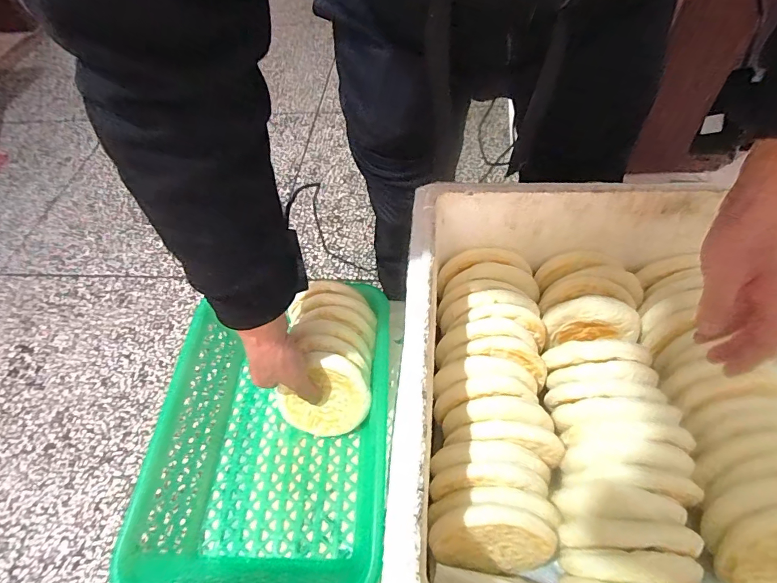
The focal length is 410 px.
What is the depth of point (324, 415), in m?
0.506
